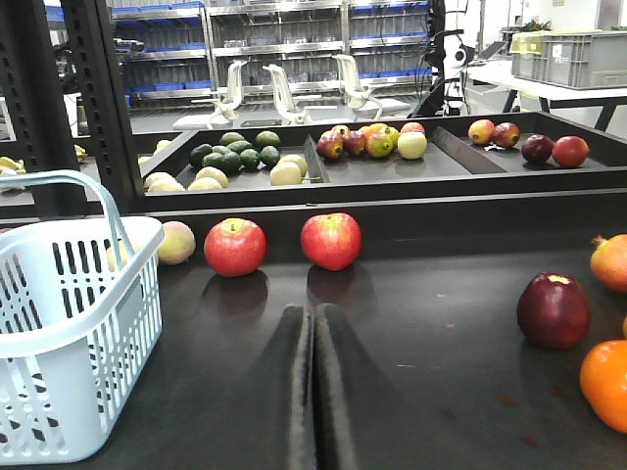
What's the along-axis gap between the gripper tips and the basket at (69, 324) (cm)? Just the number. 22.8
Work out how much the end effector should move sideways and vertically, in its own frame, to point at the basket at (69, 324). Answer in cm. left by 18.7 and down by 14.2
